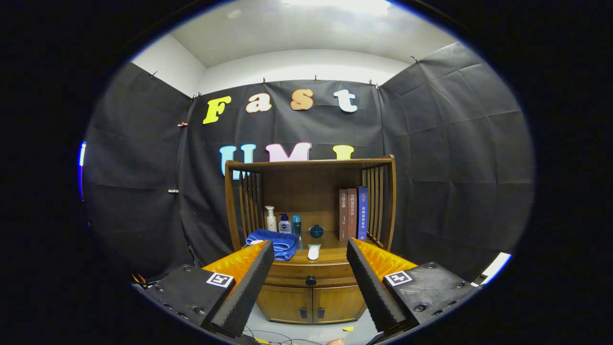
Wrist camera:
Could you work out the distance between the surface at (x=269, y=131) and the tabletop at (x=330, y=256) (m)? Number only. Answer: 1.078
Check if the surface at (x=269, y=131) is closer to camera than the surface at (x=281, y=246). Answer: No.
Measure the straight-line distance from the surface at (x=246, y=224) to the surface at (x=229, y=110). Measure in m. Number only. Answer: 1.175
